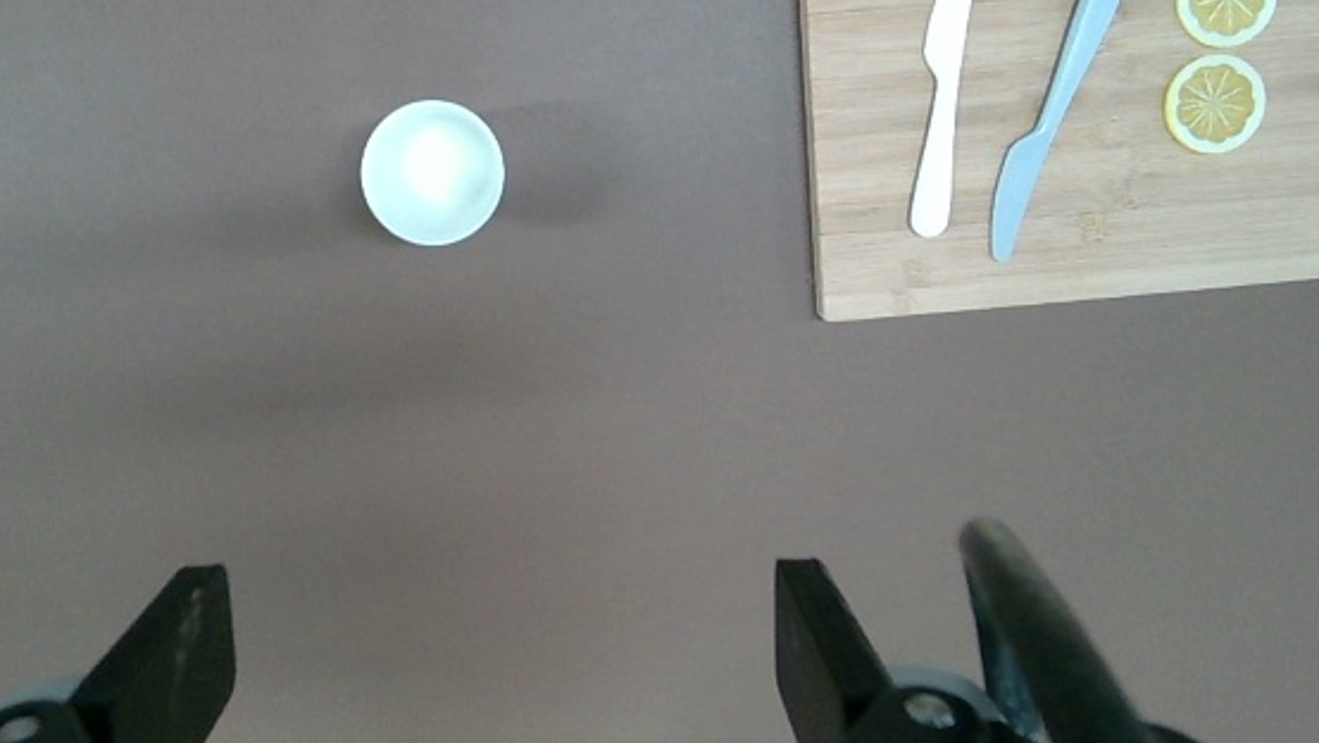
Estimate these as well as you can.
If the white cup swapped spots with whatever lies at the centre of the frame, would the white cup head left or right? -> right
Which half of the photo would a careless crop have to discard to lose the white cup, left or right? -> left
